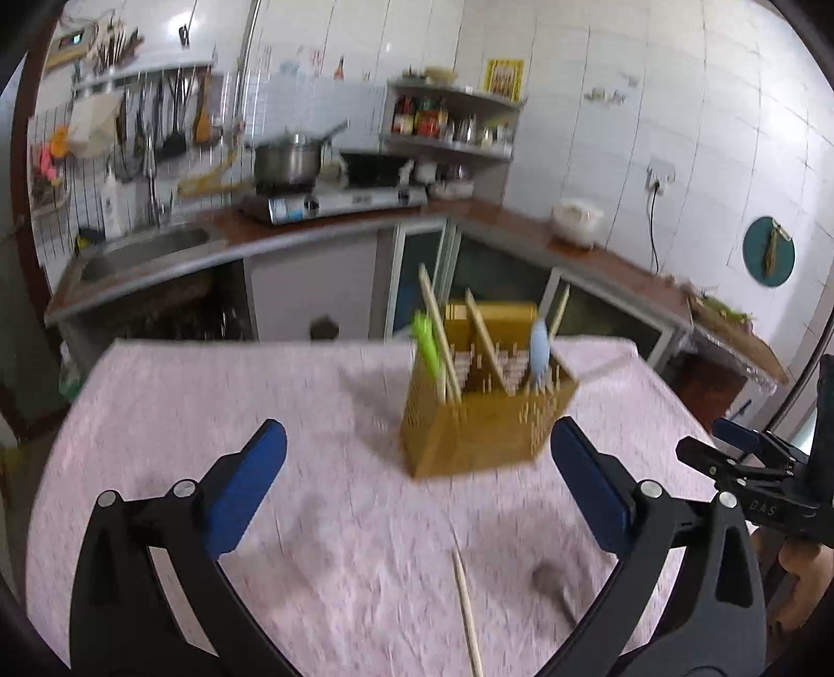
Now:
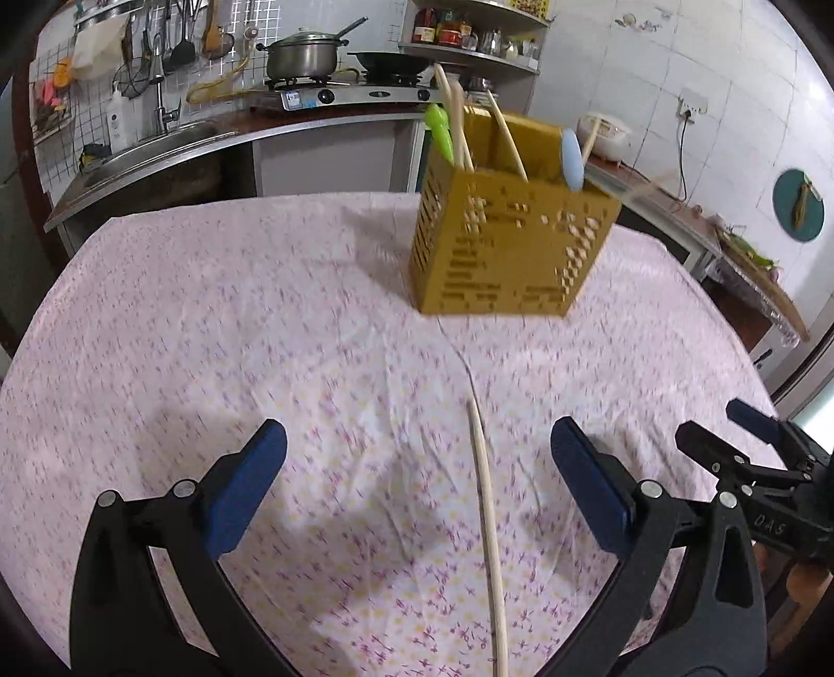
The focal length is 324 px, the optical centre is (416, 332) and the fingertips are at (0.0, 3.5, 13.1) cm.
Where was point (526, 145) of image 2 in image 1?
[498, 335]
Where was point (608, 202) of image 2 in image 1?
[570, 385]
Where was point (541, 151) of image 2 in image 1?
[511, 336]
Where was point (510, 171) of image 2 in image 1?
[486, 371]
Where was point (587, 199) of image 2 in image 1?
[552, 392]
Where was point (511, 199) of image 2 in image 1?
[486, 410]
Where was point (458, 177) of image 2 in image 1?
[441, 408]
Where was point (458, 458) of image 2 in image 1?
[447, 590]
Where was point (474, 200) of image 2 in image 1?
[453, 416]
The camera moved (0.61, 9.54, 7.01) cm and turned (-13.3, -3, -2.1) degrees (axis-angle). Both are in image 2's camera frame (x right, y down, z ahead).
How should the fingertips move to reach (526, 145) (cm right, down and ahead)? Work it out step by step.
In image 1: (498, 335)
Lens distortion: too large to triangulate
Depth ≈ 23.8 cm
Right of the camera ≈ 9.7 cm
Down from the camera ≈ -16.5 cm
From the fingertips = (right, down, depth) − fingertips = (9.7, -16.5, 23.8) − (0.0, 3.5, 13.1) = (9.7, -20.0, 10.7) cm
Would the fingertips close on that exact spot? no
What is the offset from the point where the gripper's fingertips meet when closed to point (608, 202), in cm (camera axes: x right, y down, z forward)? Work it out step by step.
In image 1: (570, 385)
Lens distortion: too large to triangulate
Depth ≈ 20.7 cm
Right of the camera ≈ 15.1 cm
Down from the camera ≈ -10.3 cm
From the fingertips = (right, down, depth) − fingertips = (15.1, -10.3, 20.7) − (0.0, 3.5, 13.1) = (15.1, -13.8, 7.6) cm
Would the fingertips close on that exact spot? no
